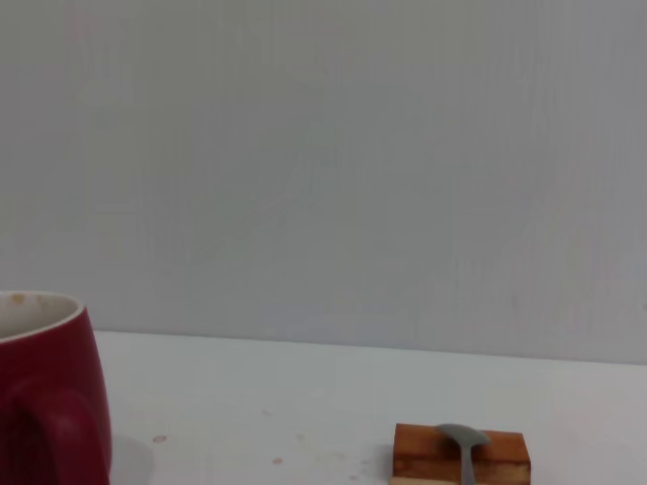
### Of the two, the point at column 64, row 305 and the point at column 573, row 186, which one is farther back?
the point at column 573, row 186

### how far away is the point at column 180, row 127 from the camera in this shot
approximately 44.2 cm

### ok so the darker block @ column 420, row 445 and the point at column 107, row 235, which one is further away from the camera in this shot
the point at column 107, row 235

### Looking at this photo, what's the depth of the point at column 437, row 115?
approximately 41.2 cm

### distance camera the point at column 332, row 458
approximately 30.8 cm

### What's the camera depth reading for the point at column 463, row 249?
approximately 43.4 cm

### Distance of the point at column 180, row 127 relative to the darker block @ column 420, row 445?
approximately 28.0 cm

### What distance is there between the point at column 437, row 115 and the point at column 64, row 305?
approximately 26.1 cm

